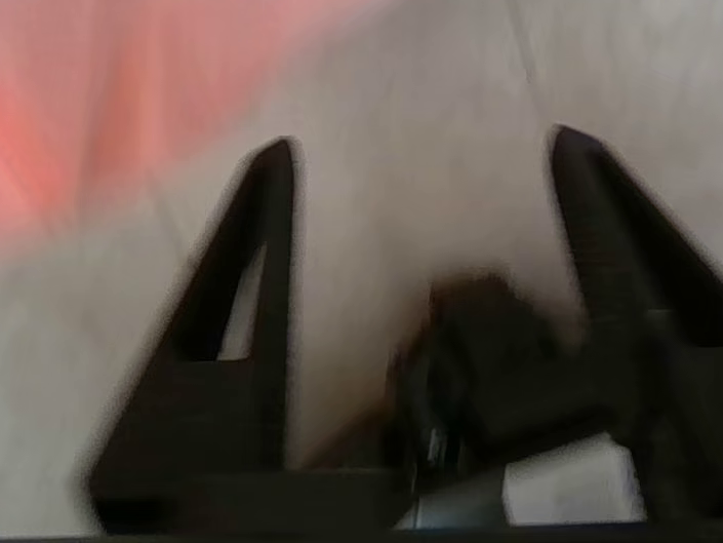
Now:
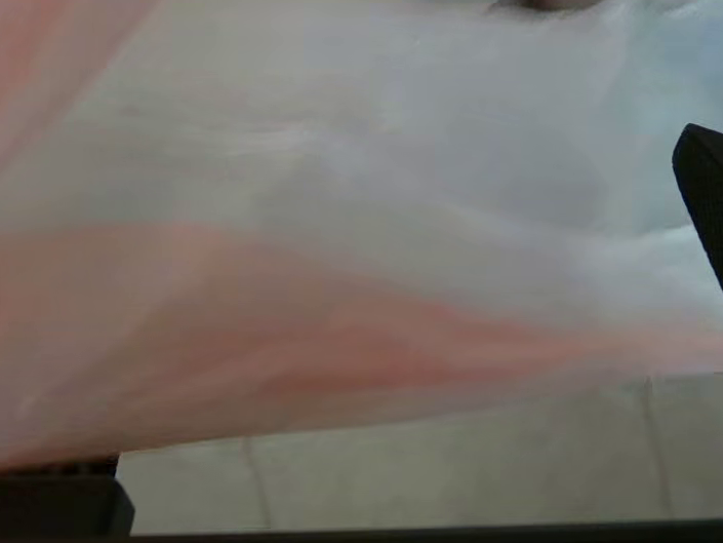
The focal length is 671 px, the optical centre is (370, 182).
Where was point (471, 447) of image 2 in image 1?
[371, 146]
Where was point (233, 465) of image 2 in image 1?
[134, 199]
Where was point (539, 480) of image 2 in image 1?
[441, 171]
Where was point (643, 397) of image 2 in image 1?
[529, 77]
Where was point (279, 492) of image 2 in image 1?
[187, 219]
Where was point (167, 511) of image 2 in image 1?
[74, 257]
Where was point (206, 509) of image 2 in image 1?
[115, 249]
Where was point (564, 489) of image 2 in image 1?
[465, 176]
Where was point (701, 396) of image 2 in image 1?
[583, 69]
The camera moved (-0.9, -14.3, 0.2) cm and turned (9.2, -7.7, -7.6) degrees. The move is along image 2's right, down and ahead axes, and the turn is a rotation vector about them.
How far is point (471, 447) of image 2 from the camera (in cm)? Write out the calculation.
Same point in image 1: (371, 146)
Lens distortion: small
Corrected for the turn = (371, 146) rotated by (-9.2, 7.7, 7.6) degrees = (459, 261)
Parallax in y = 261 − 447 = -186 px
Pixels from centre = 261 − 182 = 79 px
Depth = (focal length × move down − pixels from centre × move ahead) / parallax = (671 × (-14.3) − 79 × 0.2) / (-186) = (-9595.3 − 15.8) / (-186) = -9611.1 / (-186) = 51.7 cm
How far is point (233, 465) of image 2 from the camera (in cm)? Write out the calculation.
Same point in image 1: (134, 199)
Lens distortion: small
Corrected for the turn = (134, 199) rotated by (-9.2, 7.7, 7.6) degrees = (222, 280)
Parallax in y = 280 − 465 = -185 px
Pixels from centre = 280 − 182 = 98 px
Depth = (focal length × move down − pixels from centre × move ahead) / parallax = (671 × (-14.3) − 98 × 0.2) / (-185) = (-9595.3 − 19.6) / (-185) = -9614.9 / (-185) = 52.0 cm
